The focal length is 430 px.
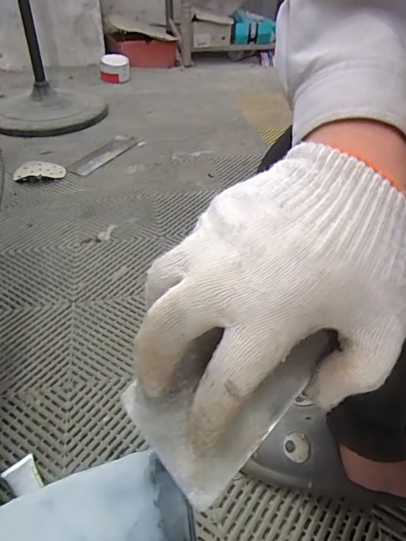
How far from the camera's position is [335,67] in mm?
246

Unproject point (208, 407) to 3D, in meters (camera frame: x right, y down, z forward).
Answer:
(0.003, 0.066, 0.209)

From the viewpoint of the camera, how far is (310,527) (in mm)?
551

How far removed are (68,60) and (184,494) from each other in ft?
6.257

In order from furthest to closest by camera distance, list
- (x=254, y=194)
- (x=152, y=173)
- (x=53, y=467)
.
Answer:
(x=152, y=173) > (x=53, y=467) > (x=254, y=194)

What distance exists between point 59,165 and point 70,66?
2.616 feet

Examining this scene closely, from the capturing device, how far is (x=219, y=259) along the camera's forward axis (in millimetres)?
211

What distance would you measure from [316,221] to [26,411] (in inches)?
23.91

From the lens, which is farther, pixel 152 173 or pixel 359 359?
pixel 152 173

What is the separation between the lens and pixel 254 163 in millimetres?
1223

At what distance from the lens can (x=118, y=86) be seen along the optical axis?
171.1 centimetres

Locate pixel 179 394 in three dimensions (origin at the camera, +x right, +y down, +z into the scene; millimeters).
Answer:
(-13, 70, 245)

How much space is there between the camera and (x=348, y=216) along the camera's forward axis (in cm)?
20.7

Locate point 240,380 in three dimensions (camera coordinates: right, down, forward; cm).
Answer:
(1.7, 5.1, 20.0)

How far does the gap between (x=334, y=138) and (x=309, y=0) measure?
0.333 feet

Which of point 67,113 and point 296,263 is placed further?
point 67,113

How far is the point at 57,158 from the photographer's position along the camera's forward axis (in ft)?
4.107

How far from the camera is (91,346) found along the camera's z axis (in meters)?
0.763

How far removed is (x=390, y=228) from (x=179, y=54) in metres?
1.901

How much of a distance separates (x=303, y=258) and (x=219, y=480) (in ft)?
0.407

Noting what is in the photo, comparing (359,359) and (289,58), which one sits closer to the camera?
(359,359)

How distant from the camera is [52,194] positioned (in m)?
1.125

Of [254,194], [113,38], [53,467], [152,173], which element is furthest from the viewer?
[113,38]
